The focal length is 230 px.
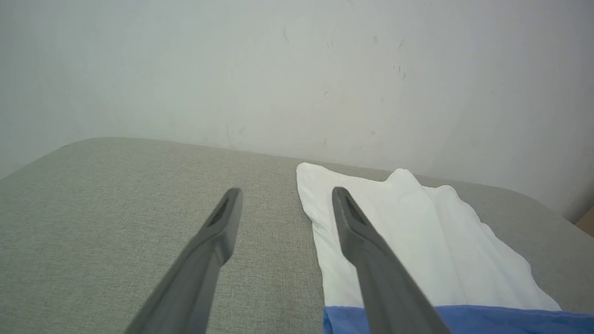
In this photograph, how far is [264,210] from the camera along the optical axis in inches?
11.62

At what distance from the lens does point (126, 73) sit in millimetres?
514

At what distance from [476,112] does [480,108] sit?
0.012 metres

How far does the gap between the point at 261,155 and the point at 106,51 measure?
16.64 inches

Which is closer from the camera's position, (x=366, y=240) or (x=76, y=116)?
(x=366, y=240)

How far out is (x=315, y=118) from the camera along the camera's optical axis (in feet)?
1.927

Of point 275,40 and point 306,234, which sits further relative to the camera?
point 275,40

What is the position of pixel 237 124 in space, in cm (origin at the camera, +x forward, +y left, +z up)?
(58.9, 14.9, 9.6)

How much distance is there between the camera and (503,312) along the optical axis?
0.188 metres

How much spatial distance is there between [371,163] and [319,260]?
0.477 m

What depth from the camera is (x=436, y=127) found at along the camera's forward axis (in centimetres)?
61.3

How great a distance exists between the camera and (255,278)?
21.3 centimetres

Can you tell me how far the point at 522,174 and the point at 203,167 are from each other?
37.30 inches

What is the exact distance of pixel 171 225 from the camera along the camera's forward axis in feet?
0.831

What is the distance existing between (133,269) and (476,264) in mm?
369

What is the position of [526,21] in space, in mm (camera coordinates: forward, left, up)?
(482, -526, 319)

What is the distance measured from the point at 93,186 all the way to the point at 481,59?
0.798 m

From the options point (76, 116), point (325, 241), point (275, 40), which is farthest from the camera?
point (76, 116)

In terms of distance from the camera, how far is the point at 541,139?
64.8 centimetres

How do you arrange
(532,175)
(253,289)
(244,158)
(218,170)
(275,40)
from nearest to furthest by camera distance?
1. (253,289)
2. (218,170)
3. (244,158)
4. (275,40)
5. (532,175)

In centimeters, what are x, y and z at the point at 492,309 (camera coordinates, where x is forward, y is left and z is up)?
(18.9, -17.2, -13.0)

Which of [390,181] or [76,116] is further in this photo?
[76,116]

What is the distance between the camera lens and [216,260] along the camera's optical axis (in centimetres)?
7.5
